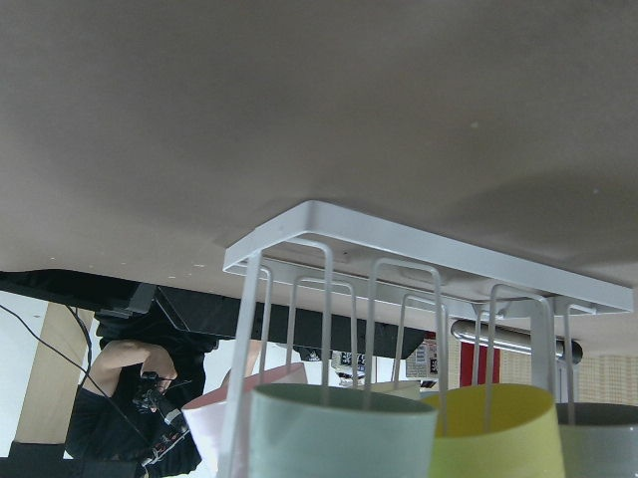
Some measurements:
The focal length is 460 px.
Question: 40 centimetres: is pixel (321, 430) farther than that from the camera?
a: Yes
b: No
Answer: b

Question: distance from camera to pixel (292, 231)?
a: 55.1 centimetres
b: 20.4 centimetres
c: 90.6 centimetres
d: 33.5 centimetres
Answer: b

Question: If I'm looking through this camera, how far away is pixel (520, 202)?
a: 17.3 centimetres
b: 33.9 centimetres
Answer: a

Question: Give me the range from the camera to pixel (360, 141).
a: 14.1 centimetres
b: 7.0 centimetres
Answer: a

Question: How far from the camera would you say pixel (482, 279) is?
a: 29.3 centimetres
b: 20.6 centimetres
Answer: a

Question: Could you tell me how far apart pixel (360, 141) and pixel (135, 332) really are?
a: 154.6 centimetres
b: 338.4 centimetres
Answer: a

